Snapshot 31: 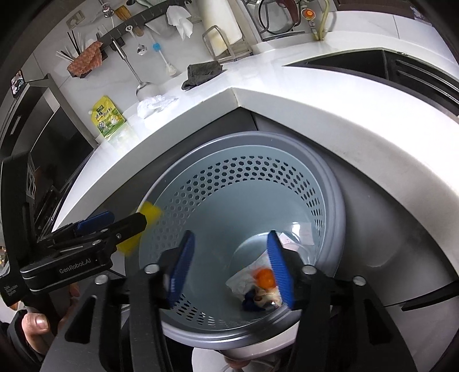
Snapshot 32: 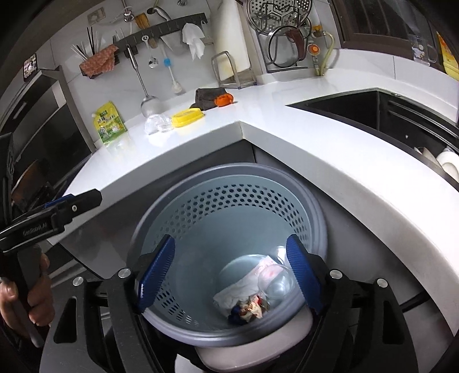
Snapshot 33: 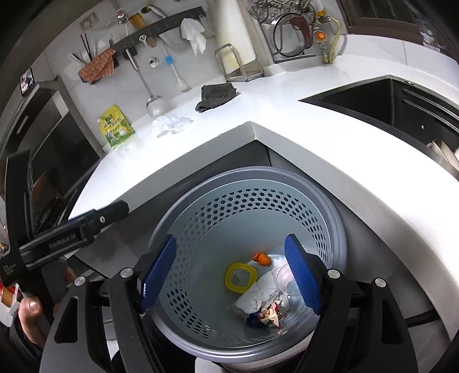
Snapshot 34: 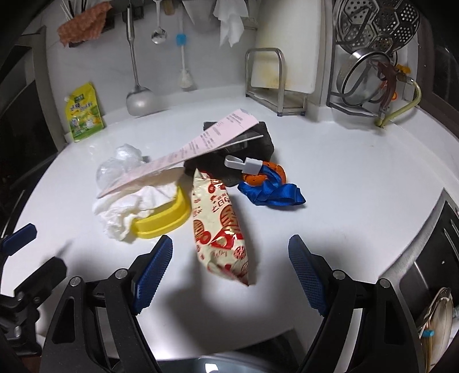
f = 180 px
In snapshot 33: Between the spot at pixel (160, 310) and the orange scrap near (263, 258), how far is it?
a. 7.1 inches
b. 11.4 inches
b

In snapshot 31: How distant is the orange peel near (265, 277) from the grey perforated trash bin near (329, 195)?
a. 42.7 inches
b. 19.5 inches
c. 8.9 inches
c

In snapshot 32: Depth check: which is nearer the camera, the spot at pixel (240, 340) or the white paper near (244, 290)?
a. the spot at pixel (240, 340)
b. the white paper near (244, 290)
a

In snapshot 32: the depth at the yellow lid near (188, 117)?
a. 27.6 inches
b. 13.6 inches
b

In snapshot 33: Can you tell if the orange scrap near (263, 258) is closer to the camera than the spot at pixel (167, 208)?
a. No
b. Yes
a

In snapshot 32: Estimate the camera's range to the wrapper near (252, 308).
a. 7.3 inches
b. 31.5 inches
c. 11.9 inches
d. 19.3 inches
c

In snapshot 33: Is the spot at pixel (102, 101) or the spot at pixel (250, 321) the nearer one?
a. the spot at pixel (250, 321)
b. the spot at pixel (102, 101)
a

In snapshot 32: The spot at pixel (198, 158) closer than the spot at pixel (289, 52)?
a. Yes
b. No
a

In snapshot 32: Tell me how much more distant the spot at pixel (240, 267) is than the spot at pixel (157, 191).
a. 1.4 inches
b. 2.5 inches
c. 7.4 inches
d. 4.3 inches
d

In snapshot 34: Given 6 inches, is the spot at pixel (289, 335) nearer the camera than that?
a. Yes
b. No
a

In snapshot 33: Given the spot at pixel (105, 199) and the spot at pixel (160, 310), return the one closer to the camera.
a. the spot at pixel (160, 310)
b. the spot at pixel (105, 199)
a

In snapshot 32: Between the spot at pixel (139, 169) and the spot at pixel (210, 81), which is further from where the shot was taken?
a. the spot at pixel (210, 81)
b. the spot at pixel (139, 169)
a

